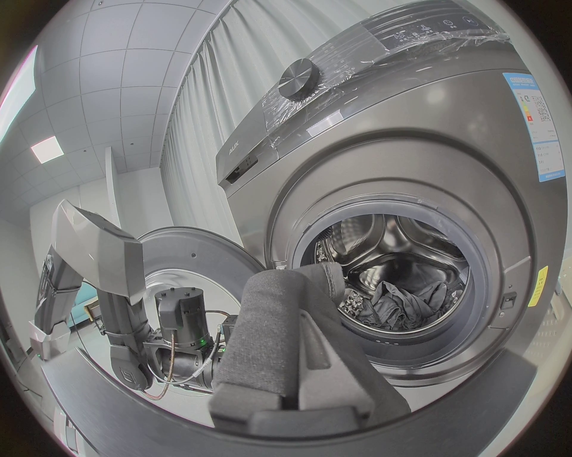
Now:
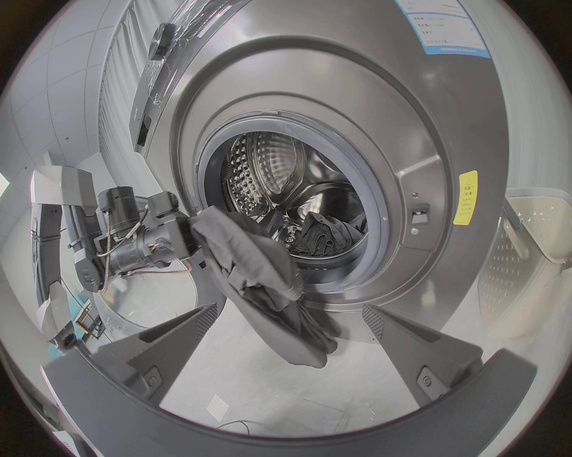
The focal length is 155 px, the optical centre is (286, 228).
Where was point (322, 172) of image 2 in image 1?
[395, 241]
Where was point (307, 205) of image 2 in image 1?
[372, 270]
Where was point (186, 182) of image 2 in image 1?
[278, 235]
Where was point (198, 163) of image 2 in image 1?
[312, 224]
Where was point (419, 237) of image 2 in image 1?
[503, 318]
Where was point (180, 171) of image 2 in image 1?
[275, 222]
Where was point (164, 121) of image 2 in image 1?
[278, 168]
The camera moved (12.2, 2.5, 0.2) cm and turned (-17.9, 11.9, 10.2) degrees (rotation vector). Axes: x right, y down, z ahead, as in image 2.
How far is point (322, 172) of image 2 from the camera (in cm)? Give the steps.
Same point in image 1: (395, 241)
Lens distortion: too large to triangulate
Estimated depth ≈ 42.1 cm
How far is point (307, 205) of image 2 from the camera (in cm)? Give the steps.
Same point in image 1: (372, 270)
Lens distortion: too large to triangulate
Estimated depth ≈ 54.2 cm
